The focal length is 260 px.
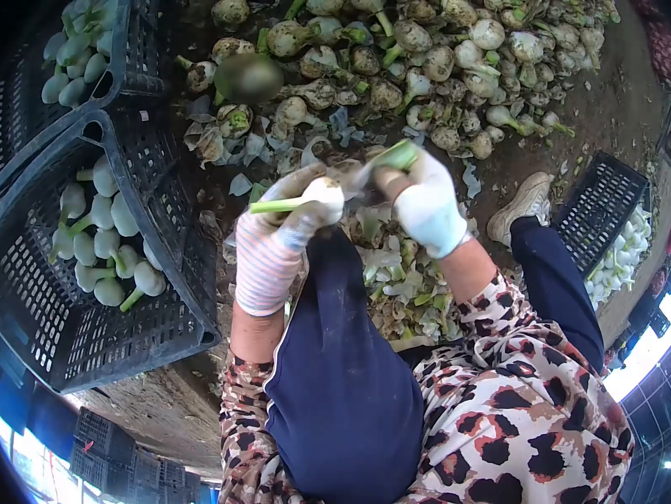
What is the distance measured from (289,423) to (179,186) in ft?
1.26

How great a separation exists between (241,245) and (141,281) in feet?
0.85

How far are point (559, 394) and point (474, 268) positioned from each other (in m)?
0.17

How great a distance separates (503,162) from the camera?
49.6 cm

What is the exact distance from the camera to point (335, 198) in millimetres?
229

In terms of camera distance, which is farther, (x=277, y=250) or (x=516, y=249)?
(x=516, y=249)

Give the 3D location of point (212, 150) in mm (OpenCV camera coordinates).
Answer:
(-188, -154, 339)

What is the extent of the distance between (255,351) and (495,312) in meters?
0.30

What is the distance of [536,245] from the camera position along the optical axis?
17.15 inches

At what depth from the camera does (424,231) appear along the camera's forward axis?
0.846 ft

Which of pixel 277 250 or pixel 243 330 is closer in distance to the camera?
pixel 277 250

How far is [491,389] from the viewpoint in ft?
0.55

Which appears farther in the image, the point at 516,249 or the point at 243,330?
the point at 516,249

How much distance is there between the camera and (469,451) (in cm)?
12.7

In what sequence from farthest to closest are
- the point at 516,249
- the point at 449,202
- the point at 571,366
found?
the point at 516,249 > the point at 449,202 > the point at 571,366

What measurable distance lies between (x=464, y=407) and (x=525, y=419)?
0.185 feet

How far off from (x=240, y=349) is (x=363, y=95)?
385 millimetres

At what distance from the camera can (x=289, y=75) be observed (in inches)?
13.56

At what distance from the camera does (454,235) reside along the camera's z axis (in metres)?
0.26

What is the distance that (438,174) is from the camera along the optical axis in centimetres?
24.7

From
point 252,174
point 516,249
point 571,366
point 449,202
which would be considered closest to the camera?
point 571,366

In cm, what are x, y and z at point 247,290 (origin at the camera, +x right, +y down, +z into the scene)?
(-8.9, 3.8, 24.7)

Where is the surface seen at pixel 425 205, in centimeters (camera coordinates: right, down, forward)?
(9.0, -4.7, 24.5)
